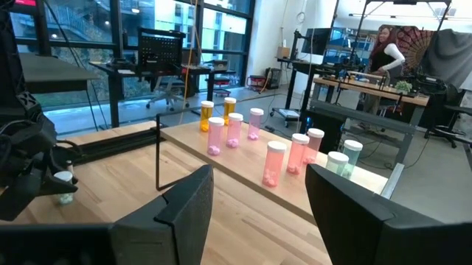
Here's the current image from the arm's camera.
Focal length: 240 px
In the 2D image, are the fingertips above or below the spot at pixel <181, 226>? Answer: Above.
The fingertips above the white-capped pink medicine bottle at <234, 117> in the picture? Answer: No.
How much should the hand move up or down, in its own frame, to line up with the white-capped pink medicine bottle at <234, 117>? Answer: Down 7.1 cm.
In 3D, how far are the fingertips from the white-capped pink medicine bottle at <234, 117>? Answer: 32.6 cm.
